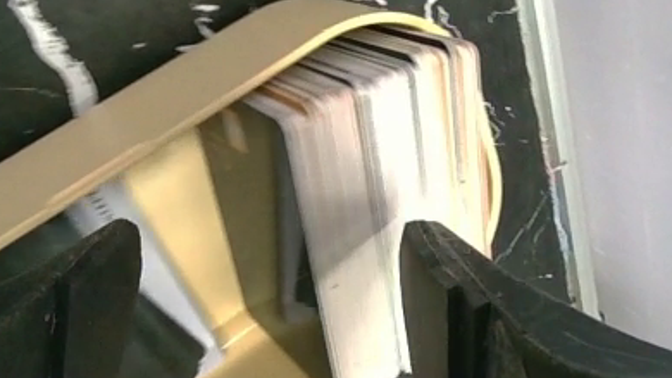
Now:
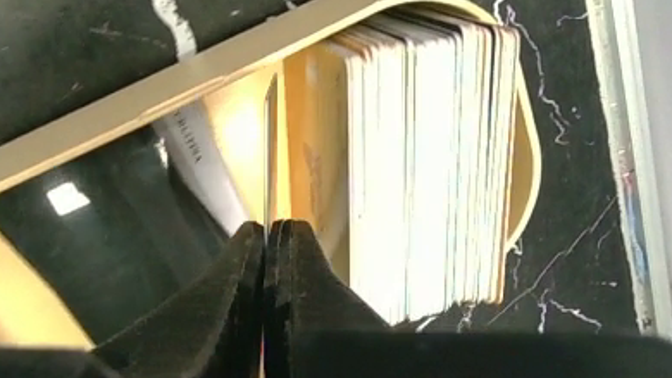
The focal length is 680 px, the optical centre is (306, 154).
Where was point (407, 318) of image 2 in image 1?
out of view
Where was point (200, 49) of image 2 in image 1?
[102, 96]
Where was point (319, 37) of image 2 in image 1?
[260, 79]
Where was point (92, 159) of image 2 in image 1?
out of view
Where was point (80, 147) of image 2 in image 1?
out of view
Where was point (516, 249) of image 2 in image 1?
hidden
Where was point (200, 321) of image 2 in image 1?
on the gripper
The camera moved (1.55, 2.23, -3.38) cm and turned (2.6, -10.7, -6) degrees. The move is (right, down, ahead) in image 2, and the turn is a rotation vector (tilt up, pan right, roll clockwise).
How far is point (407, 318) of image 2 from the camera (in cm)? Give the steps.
Match in image 1: out of view, so can't triangulate
Depth ≈ 20.2 cm
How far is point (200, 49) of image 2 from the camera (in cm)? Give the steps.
Match in image 1: (102, 96)
Lens distortion: small
Corrected for the turn = (102, 96) rotated by (-2.6, 10.7, 6) degrees = (240, 115)
Disparity in y = 115 - 49 = 66 px
Pixels from centre = 115 - 154 = -39 px
Depth = (focal length · move down - pixels from centre · move ahead) / disparity = (680 · 2.23 - (-39) · (-3.38)) / 66 = (1516.4 - 131.82) / 66 = 1384.58 / 66 = 21.0 cm
